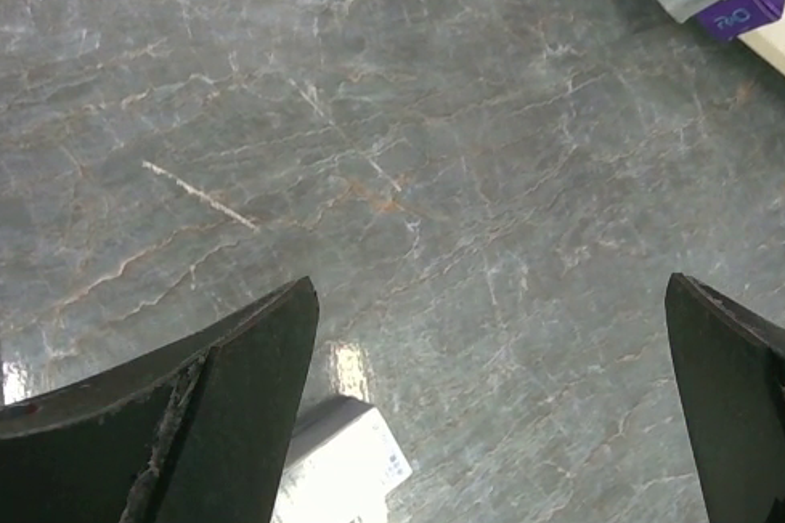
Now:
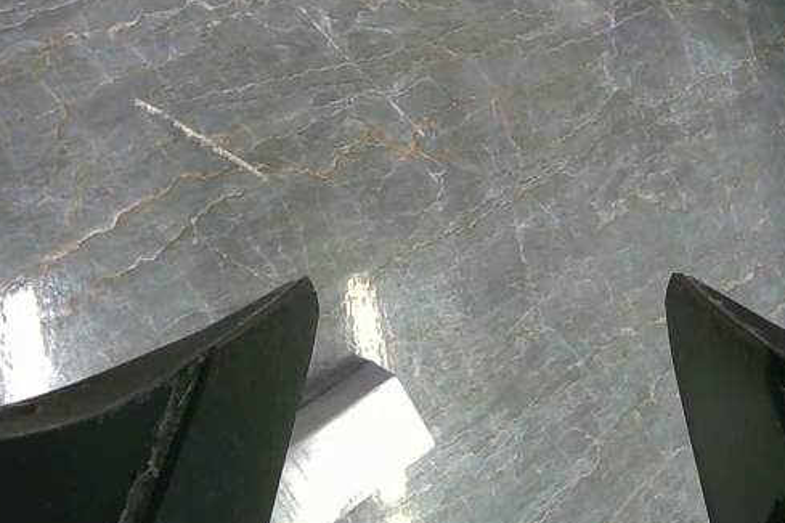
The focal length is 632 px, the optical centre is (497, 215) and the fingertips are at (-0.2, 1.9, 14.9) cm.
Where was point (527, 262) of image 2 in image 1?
[498, 304]
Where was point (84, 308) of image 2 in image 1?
[91, 348]
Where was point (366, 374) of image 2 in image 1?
[349, 408]
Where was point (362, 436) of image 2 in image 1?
[345, 464]
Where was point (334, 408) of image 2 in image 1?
[319, 437]
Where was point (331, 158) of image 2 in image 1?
[317, 211]
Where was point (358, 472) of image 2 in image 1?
[341, 499]
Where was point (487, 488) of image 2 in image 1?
[464, 520]
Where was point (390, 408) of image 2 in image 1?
[371, 435]
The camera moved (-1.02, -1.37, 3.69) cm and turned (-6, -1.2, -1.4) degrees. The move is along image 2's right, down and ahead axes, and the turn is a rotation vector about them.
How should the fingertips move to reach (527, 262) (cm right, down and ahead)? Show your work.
Match in image 1: (498, 304)
Lens distortion: small
Without the rotation = (498, 304) rotated by (6, 1.2, 1.4) degrees = (510, 237)
Disparity in y = 237 − 262 = -25 px
Pixels from centre = 237 − 215 = 22 px
Depth = (focal length × move down − pixels from centre × move ahead) ÷ disparity = (632 × (-1.37) − 22 × 3.69) ÷ (-25) = (-865.84 − 81.18) ÷ (-25) = -947.02 ÷ (-25) = 37.9 cm
Right of the camera = (x − centre x) × depth ÷ focal length = (527 − 497) × 37.9 ÷ 632 = 1.8 cm
Down from the camera = (y − centre y) × depth ÷ focal length = (262 − 215) × 37.9 ÷ 632 = 2.8 cm
From the fingertips = (right, down, depth) − fingertips = (1.8, 2.8, 37.9) − (-0.2, 1.9, 14.9) = (2.0, 0.9, 23.0) cm
Would the fingertips close on that exact spot? no
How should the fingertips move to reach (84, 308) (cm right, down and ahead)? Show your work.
Match in image 1: (91, 348)
Lens distortion: small
Without the rotation = (91, 348) rotated by (6, 1.2, 1.4) degrees = (113, 269)
Disparity in y = 269 − 308 = -39 px
Pixels from centre = 269 − 215 = 54 px
Depth = (focal length × move down − pixels from centre × move ahead) ÷ disparity = (632 × (-1.37) − 54 × 3.69) ÷ (-39) = (-865.84 − 199.26) ÷ (-39) = -1065.1 ÷ (-39) = 27.3 cm
Right of the camera ≈ -18.1 cm
Down from the camera ≈ 4.1 cm
From the fingertips = (right, down, depth) − fingertips = (-18.1, 4.1, 27.3) − (-0.2, 1.9, 14.9) = (-17.9, 2.2, 12.4) cm
Would the fingertips close on that exact spot? no
